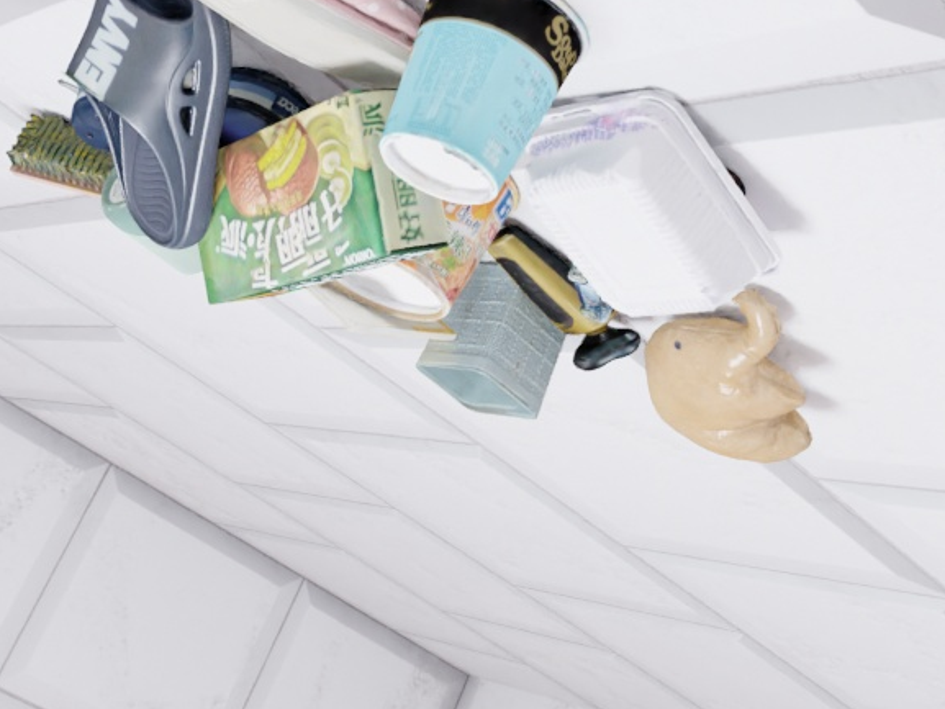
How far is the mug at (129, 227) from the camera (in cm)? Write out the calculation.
Endpoints: (103, 185), (201, 273)
Actual span ≈ 12.2 cm
Span in pixels = √((201 − 103)² + (273 − 185)²) = 132 px
Focal length ≈ 1500 px
Distance = focal length × actual span ÷ span in pixels = 1500 × 12.2 ÷ 132 = 138.6 cm
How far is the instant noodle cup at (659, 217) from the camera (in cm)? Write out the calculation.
Endpoints: (554, 105), (714, 311)
Actual span ≈ 17.7 cm
Span in pixels = √((714 − 554)² + (311 − 105)²) = 261 px
Distance = focal length × actual span ÷ span in pixels = 1500 × 17.7 ÷ 261 = 101.7 cm
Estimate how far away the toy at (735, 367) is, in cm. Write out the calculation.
Endpoints: (736, 295), (792, 458)
Actual span ≈ 14.1 cm
Span in pixels = √((792 − 736)² + (458 − 295)²) = 172 px
Distance = focal length × actual span ÷ span in pixels = 1500 × 14.1 ÷ 172 = 123.0 cm
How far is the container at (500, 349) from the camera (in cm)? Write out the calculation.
Endpoints: (529, 298), (460, 404)
Actual span ≈ 11.1 cm
Span in pixels = √((529 − 460)² + (404 − 298)²) = 126 px
Distance = focal length × actual span ÷ span in pixels = 1500 × 11.1 ÷ 126 = 132.1 cm
